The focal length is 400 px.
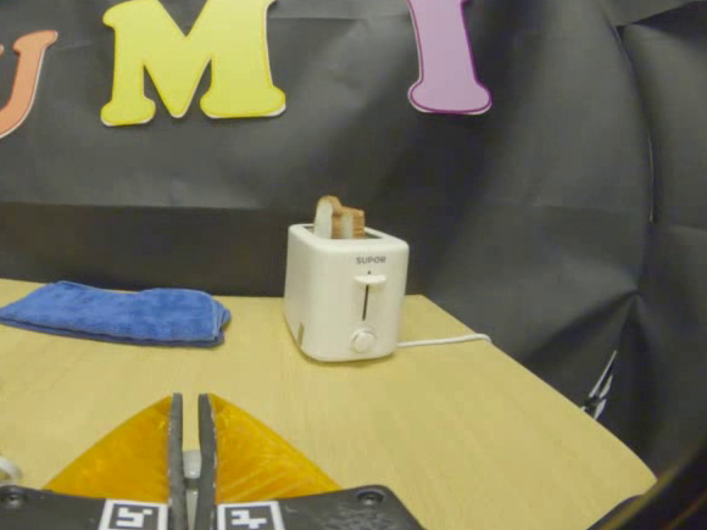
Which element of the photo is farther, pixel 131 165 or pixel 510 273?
pixel 510 273

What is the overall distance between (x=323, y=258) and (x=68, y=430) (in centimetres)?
33.3

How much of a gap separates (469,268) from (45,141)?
0.915m

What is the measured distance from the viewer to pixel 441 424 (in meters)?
0.366

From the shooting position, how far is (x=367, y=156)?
2.231 feet

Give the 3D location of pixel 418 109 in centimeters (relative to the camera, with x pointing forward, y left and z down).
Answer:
(66.5, -13.7, -30.0)

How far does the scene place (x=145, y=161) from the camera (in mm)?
651

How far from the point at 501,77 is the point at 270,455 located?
0.802 meters

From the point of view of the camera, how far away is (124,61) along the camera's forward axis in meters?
0.608

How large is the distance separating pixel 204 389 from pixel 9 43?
1.031 m

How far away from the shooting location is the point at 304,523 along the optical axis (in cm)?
6.8

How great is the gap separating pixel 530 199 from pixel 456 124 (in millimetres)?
217

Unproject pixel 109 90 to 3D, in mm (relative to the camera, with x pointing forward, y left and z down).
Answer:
(618, 448, -405)

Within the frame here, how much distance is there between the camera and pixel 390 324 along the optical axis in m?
0.496

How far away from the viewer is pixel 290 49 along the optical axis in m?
0.627

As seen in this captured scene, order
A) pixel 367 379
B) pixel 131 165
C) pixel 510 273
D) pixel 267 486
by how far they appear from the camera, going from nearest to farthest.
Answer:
1. pixel 267 486
2. pixel 367 379
3. pixel 131 165
4. pixel 510 273

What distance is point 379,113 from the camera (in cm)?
66.1

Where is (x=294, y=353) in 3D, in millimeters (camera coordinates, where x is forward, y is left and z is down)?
(512, 71, 130)

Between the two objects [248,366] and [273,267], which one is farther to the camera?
[273,267]

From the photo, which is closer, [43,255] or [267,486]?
[267,486]

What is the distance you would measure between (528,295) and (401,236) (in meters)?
0.318

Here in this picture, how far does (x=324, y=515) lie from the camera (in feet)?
0.233

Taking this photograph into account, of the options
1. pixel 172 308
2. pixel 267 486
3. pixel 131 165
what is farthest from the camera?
pixel 131 165
